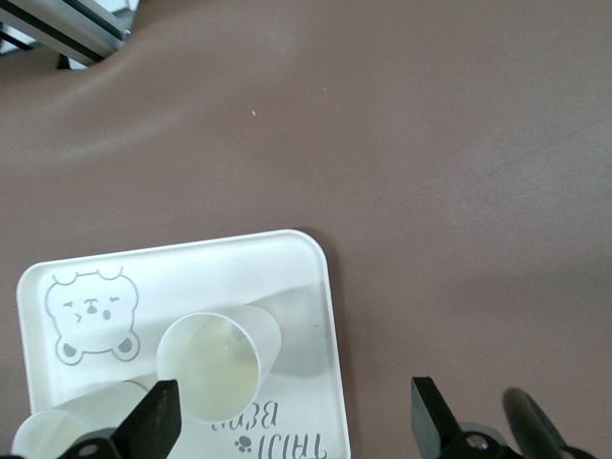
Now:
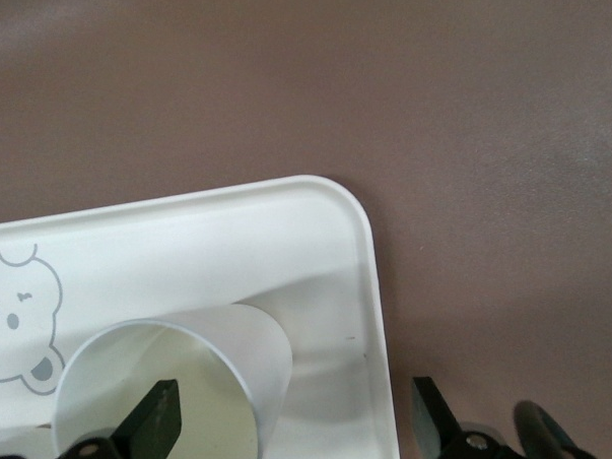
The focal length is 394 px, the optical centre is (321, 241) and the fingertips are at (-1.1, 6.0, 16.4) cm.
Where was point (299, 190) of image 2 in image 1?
[284, 237]
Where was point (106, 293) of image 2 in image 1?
[166, 298]
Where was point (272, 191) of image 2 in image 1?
[268, 238]
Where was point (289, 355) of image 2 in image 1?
[279, 336]
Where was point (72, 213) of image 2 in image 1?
[146, 249]
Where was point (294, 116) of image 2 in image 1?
[282, 191]
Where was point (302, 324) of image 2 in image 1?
[287, 317]
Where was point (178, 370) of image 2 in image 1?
[212, 344]
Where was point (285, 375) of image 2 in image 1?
[276, 346]
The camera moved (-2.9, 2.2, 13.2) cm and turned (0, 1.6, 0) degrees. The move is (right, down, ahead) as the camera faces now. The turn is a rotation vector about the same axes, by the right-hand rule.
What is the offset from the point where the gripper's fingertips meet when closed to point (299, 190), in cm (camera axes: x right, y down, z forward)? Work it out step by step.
Same point in image 1: (284, 237)
Lens distortion: small
Without the rotation = (284, 237) rotated by (0, -1.6, 0) degrees = (273, 237)
Disparity in y = 237 - 190 = 47 px
Pixels from centre = 237 - 241 = -4 px
Depth = (focal length * move down - pixels from centre * move ahead) / disparity = (394 * 2.2 - (-4) * 13.2) / 47 = (866.8 - (-52.8)) / 47 = 919.6 / 47 = 19.6 cm
Right of the camera = (x - centre x) * depth / focal length = (299 - 321) * 19.6 / 394 = -1.1 cm
Down from the camera = (y - centre y) * depth / focal length = (190 - 241) * 19.6 / 394 = -2.5 cm
From the fingertips = (right, down, depth) - fingertips = (-1.1, -2.5, 19.6) - (-1.1, 6.0, 16.4) = (0.0, -8.5, 3.2) cm
Would closing now pinch that exact spot? no
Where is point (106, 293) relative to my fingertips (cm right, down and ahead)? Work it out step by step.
Same point in image 1: (166, 298)
Lens distortion: small
Without the rotation = (166, 298) rotated by (0, -1.6, 0) degrees = (153, 299)
Disparity in x = 153 - 106 = 47 px
Pixels from centre = 153 - 321 = -168 px
Depth = (focal length * move right - pixels from centre * move ahead) / disparity = (394 * (-2.9) - (-168) * 13.2) / 47 = (-1142.6 - (-2217.6)) / 47 = 1075 / 47 = 22.9 cm
Right of the camera: about -12.6 cm
Down from the camera: about 3.1 cm
From the fingertips = (right, down, depth) - fingertips = (-12.6, 3.1, 22.9) - (-1.1, 6.0, 16.4) = (-11.5, -2.9, 6.5) cm
Would closing now pinch that exact spot? no
